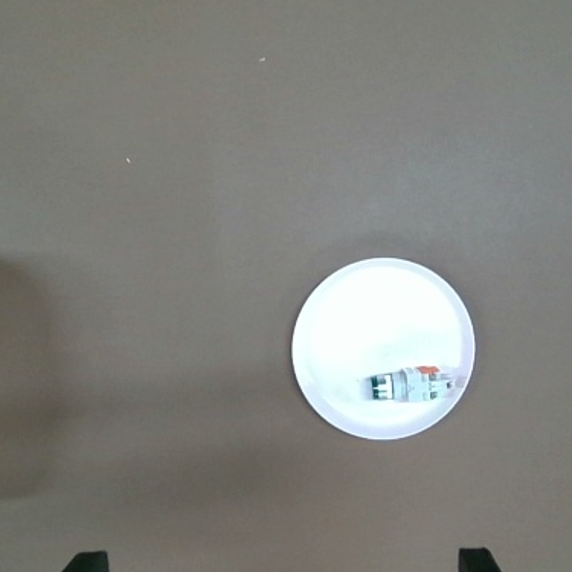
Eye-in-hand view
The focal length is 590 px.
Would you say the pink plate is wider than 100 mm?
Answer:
Yep
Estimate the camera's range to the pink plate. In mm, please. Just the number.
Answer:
607
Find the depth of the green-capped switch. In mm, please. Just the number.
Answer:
581
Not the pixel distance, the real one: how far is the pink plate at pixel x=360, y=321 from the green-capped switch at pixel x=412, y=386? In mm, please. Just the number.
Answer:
86
